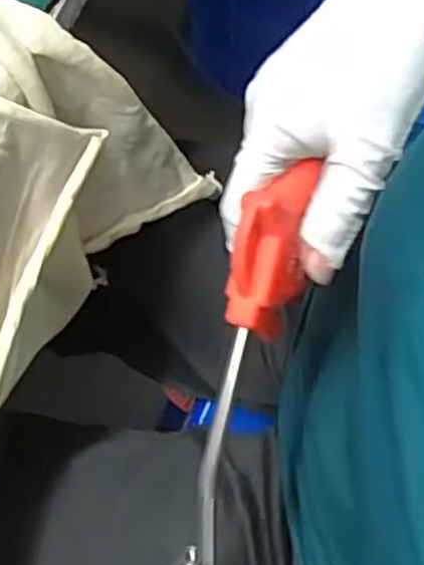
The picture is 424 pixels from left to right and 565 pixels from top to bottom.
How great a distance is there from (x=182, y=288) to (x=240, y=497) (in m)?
0.178

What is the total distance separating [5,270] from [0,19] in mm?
114

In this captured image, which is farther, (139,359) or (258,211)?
(139,359)

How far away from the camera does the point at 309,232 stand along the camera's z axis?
0.296 metres

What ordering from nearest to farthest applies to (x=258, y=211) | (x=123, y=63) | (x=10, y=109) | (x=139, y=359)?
1. (x=258, y=211)
2. (x=10, y=109)
3. (x=139, y=359)
4. (x=123, y=63)

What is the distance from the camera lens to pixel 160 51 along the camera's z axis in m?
1.261

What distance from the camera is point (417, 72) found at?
28.0cm

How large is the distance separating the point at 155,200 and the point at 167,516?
0.181m

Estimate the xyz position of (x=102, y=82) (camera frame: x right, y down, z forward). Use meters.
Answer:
(-0.052, -0.095, 0.347)

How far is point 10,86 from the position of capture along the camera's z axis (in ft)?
1.024

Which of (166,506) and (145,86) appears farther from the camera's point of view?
(145,86)

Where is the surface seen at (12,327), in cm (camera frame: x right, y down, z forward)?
(-9.3, 2.0, 35.2)

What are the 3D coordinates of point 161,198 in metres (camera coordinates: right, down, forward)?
(-0.030, -0.049, 0.433)

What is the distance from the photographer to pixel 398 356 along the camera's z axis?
22.9 centimetres

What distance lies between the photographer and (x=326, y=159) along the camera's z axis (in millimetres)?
295

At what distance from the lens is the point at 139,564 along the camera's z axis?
443 mm

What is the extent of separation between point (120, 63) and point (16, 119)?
1026mm

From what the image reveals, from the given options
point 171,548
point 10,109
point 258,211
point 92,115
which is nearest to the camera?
point 258,211

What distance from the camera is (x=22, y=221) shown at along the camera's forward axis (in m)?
0.349

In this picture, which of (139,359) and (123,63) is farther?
(123,63)

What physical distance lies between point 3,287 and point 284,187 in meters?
0.142

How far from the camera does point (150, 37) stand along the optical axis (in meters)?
1.232

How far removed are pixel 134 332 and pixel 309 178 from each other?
0.844 ft
